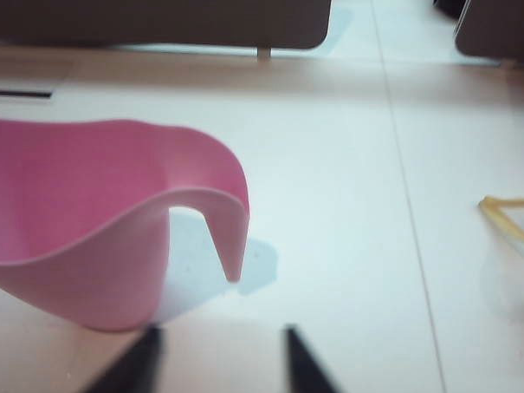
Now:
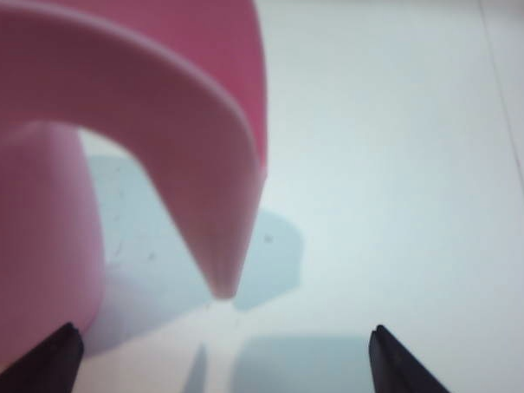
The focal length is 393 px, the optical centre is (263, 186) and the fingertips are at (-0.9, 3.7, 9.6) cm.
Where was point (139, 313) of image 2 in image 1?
[182, 301]
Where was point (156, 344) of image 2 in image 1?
[193, 317]
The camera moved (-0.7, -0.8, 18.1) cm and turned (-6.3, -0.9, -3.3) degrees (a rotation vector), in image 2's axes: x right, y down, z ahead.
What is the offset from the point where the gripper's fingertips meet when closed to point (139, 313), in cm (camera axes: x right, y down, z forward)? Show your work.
In image 1: (182, 301)
Lens distortion: small
Without the rotation = (182, 301) rotated by (6.3, 0.9, 3.3) degrees = (185, 251)
Shift in y = 251 - 313 = -62 px
Pixels from centre = 251 - 186 = 65 px
Depth = (focal length * move down - pixels from centre * move ahead) / shift = (393 * (-0.8) - 65 * 18.1) / (-62) = (-314.4 - 1176.5) / (-62) = -1490.9 / (-62) = 24.0 cm
Right of the camera = (x - centre x) * depth / focal length = (139 - 263) * 24.0 / 393 = -7.6 cm
Down from the camera = (y - centre y) * depth / focal length = (313 - 186) * 24.0 / 393 = 7.8 cm
From the fingertips = (right, down, depth) - fingertips = (-7.6, 7.8, 24.0) - (-0.9, 3.7, 9.6) = (-6.7, 4.1, 14.4) cm
If I closed now, would that point be between the fingertips? no
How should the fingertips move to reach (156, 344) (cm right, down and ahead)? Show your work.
In image 1: (193, 317)
Lens distortion: small
Without the rotation = (193, 317) rotated by (6.3, 0.9, 3.3) degrees = (195, 266)
Shift in y = 266 - 344 = -78 px
Pixels from centre = 266 - 186 = 80 px
Depth = (focal length * move down - pixels from centre * move ahead) / shift = (393 * (-0.8) - 80 * 18.1) / (-78) = (-314.4 - 1448) / (-78) = -1762.4 / (-78) = 22.6 cm
Right of the camera = (x - centre x) * depth / focal length = (156 - 263) * 22.6 / 393 = -6.2 cm
Down from the camera = (y - centre y) * depth / focal length = (344 - 186) * 22.6 / 393 = 9.1 cm
From the fingertips = (right, down, depth) - fingertips = (-6.2, 9.1, 22.6) - (-0.9, 3.7, 9.6) = (-5.3, 5.4, 13.0) cm
If I closed now, would that point be between the fingertips? no
